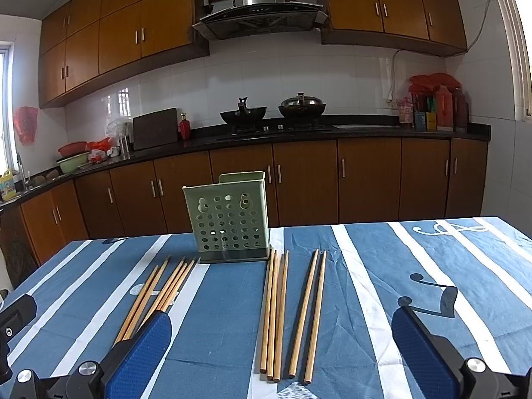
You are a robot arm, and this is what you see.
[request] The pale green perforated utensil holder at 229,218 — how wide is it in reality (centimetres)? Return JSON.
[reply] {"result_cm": 13.1}
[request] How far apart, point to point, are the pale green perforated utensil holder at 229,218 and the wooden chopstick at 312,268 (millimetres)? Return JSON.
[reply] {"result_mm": 158}
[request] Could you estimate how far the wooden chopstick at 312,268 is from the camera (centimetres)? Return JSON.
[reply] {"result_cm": 42.0}
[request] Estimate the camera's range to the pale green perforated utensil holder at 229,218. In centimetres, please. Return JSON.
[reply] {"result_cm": 43.1}
